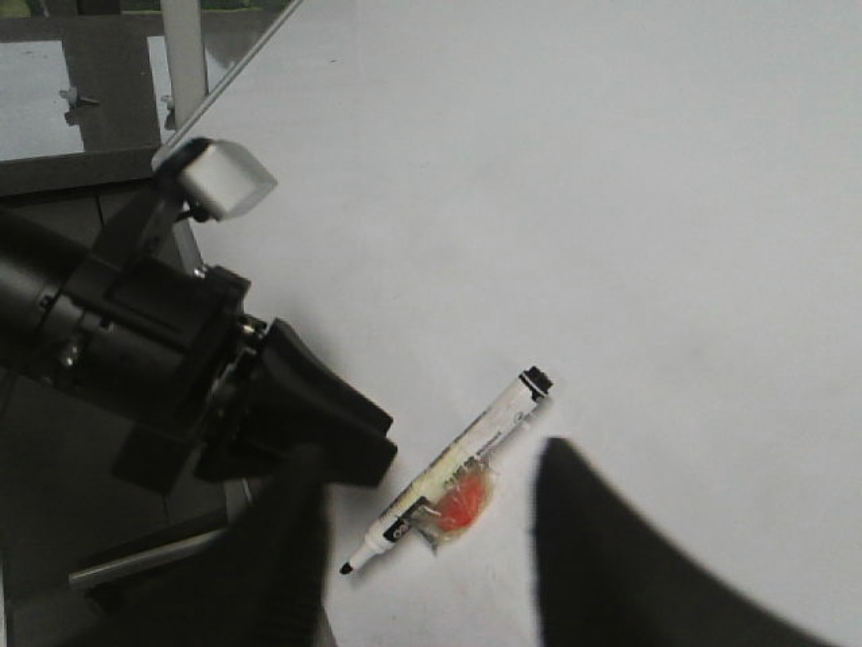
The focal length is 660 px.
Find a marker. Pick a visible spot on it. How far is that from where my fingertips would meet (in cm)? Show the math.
Where the fingertips would meet: at (440, 488), depth ≈ 11.7 cm
Marker: at (465, 458), depth ≈ 30.6 cm
Forward = object depth - fingertip depth = 30.6 - 11.7 = 18.9 cm
Right of the fingertips ≈ 1.3 cm
Down from the fingertips ≈ 3.7 cm
Straight-line distance = √(forward² + right² + down²) = √(18.9² + 1.3² + 3.7²) = 19.3 cm
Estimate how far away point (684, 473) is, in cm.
26.6
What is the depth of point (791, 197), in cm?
28.7
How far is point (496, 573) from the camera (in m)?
0.295
